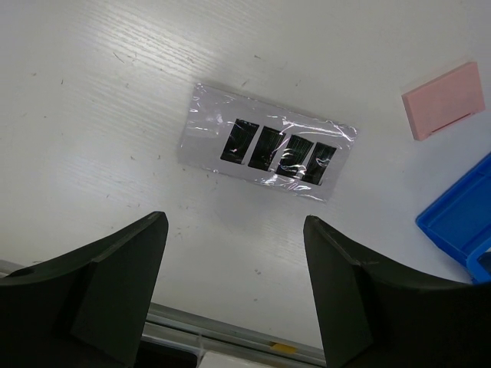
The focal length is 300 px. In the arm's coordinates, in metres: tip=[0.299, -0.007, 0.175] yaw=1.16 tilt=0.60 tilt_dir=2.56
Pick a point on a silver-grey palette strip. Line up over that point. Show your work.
Silver-grey palette strip: at (268, 151)
Going straight down, the gripper lands at: (221, 156)
Gap right in the picture ≈ 0.048 m
Gap up in the picture ≈ 0.005 m
Picture right, in the arm's axes = (cos(yaw), sin(yaw)) = (cos(1.16), sin(1.16)) = (0.399, 0.917)
Picture up, in the arm's axes = (-sin(yaw), cos(yaw)) = (-0.917, 0.399)
Move = gap right · picture right + gap up · picture up = 0.048 · (0.399, 0.917) + 0.005 · (-0.917, 0.399) = (0.015, 0.046) m
Goal = tip + move = (0.299, -0.007) + (0.015, 0.046) = (0.314, 0.039) m
Length of the move = √(0.015² + 0.046²) = 0.048 m
Lined up to begin with (within 0.02 m)? 0.048 ≥ 0.02, so no
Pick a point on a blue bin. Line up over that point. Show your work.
Blue bin: at (460, 222)
Going straight down, the gripper lands at: (221, 156)
Gap right in the picture ≈ 0.243 m
Gap up in the picture ≈ -0.063 m
Picture right, in the arm's axes = (cos(yaw), sin(yaw)) = (cos(1.16), sin(1.16)) = (0.399, 0.917)
Picture up, in the arm's axes = (-sin(yaw), cos(yaw)) = (-0.917, 0.399)
Move = gap right · picture right + gap up · picture up = 0.243 · (0.399, 0.917) + (-0.063) · (-0.917, 0.399) = (0.155, 0.198) m
Goal = tip + move = (0.299, -0.007) + (0.155, 0.198) = (0.454, 0.191) m
Length of the move = √(0.155² + 0.198²) = 0.251 m
Lined up to begin with (within 0.02 m)? 0.251 ≥ 0.02, so no
